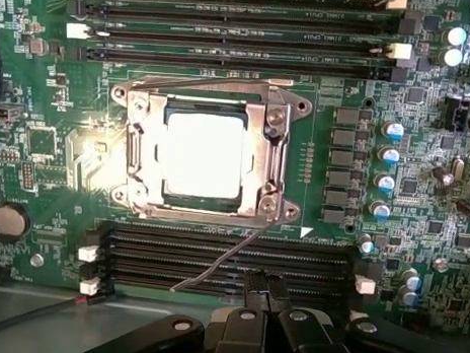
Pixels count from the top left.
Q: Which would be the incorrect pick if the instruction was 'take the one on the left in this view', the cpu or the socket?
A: The socket.
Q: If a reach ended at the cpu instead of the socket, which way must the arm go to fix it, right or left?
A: Right.
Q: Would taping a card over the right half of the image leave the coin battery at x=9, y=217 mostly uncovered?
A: Yes.
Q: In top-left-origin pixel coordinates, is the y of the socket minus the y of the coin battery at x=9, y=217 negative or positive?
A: Negative.
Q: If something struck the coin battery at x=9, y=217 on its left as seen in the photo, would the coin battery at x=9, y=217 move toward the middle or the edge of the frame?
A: The middle.
